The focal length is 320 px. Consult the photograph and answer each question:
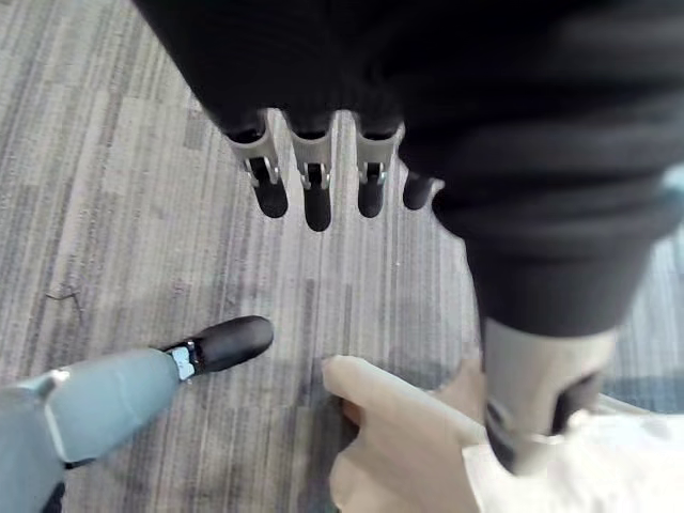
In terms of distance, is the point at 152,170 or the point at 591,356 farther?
the point at 152,170

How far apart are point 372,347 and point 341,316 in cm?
7.8

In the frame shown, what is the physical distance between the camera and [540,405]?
0.208 ft

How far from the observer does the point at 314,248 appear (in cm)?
57.4

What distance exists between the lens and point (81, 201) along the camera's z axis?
1.580 feet

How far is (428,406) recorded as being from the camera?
1.005 feet

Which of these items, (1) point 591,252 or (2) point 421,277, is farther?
(2) point 421,277

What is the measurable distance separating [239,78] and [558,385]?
0.286 feet

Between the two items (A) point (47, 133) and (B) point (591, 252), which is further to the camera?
(A) point (47, 133)

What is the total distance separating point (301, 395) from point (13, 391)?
374mm

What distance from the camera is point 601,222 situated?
4.7cm

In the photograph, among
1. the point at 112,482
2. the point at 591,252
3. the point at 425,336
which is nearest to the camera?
the point at 591,252

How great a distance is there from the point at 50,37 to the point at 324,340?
0.660 meters

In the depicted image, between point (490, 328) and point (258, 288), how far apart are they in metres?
0.504

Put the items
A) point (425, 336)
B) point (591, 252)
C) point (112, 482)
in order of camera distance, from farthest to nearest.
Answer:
1. point (425, 336)
2. point (112, 482)
3. point (591, 252)

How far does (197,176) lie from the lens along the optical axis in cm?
53.5

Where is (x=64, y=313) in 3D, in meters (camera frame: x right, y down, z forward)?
(-0.402, 0.067, 0.449)

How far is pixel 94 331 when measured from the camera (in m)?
0.456

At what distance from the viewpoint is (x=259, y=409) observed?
19.66 inches

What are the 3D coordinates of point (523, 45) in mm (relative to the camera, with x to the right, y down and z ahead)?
(22, -28, 42)

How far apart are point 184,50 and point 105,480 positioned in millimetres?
575

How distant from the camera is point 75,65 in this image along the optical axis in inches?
20.13

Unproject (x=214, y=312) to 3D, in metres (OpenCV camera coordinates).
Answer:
(-0.217, 0.074, 0.508)
